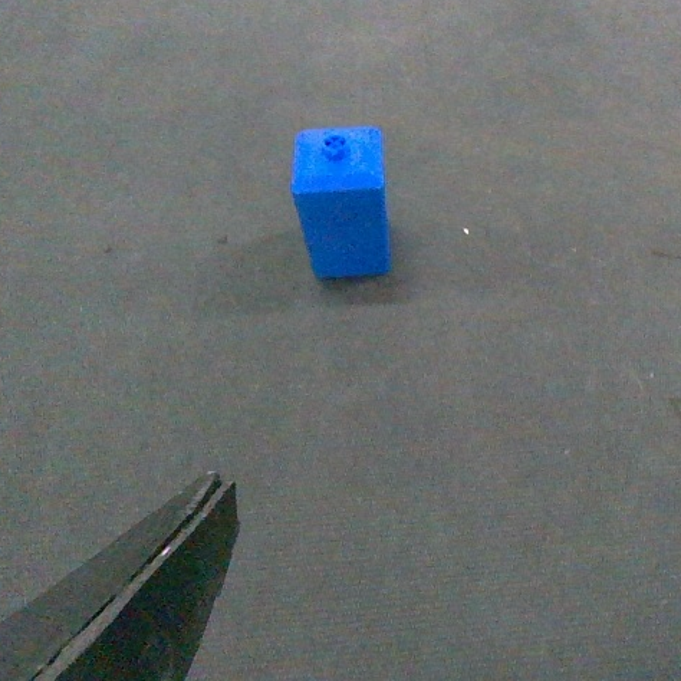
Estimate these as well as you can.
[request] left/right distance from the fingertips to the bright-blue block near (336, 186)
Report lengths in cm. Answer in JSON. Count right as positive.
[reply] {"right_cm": -5.2}
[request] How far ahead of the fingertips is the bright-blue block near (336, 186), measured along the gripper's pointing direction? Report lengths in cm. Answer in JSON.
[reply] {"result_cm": 21.9}
